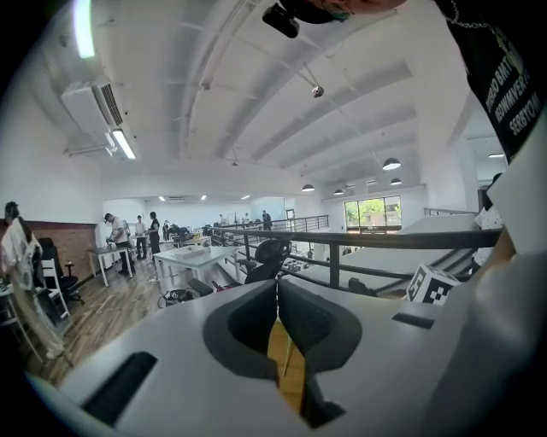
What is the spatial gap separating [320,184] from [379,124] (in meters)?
3.954

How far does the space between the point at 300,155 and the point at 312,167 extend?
3.347ft

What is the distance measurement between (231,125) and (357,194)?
5728 millimetres

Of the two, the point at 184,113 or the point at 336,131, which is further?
the point at 336,131

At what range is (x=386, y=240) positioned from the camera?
1.880 feet

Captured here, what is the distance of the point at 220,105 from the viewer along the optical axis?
188.5 cm

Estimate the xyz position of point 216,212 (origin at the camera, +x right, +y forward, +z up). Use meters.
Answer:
(-2.244, 4.779, 0.223)

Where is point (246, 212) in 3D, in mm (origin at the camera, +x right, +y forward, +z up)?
(-1127, 5168, 233)

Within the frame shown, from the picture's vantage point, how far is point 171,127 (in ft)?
6.583

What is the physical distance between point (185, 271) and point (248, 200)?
3453 mm

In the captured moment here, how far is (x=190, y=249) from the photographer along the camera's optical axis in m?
1.698

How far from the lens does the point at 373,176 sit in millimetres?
4979

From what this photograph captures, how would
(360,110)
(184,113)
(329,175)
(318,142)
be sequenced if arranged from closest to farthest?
(184,113) < (360,110) < (318,142) < (329,175)

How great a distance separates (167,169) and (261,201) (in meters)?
3.381

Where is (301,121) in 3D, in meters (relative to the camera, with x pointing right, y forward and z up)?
(0.669, 2.737, 2.396)

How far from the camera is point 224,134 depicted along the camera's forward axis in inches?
111.96

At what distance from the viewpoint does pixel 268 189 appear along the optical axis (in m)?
4.789

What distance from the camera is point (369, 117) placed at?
87.86 inches

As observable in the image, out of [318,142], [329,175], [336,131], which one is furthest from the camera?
[329,175]

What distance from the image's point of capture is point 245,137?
3184mm

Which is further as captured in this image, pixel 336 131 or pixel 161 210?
pixel 161 210

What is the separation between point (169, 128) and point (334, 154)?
510.2 centimetres

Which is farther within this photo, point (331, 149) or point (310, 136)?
point (331, 149)
